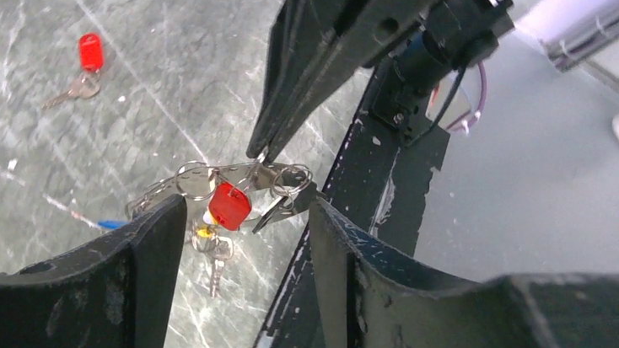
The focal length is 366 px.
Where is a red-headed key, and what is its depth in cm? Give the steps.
Location: (229, 205)
Opposite edges: (212, 195), (246, 218)
Apparent span = sqrt((246 - 212)^2 + (218 - 195)^2) = 41 px
Real span: about 2.2 cm
Depth = focal length * real span / apparent span = 366 * 2.2 / 41 = 19.6 cm
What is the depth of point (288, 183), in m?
0.207
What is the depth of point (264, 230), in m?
0.350
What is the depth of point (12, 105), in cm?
32.7
